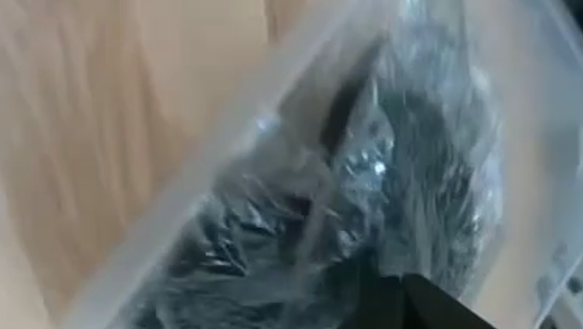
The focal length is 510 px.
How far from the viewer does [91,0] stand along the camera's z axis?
6.62 inches

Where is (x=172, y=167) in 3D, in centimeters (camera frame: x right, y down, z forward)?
(-4.1, 0.1, 18.2)

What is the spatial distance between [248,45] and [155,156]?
5.1cm

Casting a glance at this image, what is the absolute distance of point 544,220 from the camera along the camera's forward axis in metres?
0.197

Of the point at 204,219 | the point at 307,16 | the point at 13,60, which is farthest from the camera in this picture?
the point at 307,16

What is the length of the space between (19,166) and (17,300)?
0.043 metres

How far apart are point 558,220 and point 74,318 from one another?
0.607 ft

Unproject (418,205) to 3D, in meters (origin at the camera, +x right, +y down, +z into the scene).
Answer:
(0.034, 0.011, 0.131)

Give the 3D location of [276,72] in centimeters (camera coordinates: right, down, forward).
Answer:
(-0.5, -3.4, 19.2)

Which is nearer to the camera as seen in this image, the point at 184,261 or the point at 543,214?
the point at 184,261

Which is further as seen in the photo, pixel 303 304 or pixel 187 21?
pixel 187 21

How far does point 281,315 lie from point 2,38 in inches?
4.52

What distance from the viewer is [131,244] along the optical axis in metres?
0.178

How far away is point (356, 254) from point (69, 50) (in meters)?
0.109

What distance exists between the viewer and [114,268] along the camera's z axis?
6.93 inches

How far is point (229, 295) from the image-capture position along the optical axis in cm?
12.2

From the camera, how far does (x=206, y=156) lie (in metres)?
0.183

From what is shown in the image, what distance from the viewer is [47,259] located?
0.171 meters

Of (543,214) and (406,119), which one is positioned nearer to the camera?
(406,119)

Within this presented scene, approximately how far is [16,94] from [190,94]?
51 millimetres

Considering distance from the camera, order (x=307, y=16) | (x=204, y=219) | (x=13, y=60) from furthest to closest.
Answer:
1. (x=307, y=16)
2. (x=13, y=60)
3. (x=204, y=219)

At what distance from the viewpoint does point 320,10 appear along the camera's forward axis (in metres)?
0.196

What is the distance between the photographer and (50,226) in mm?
170
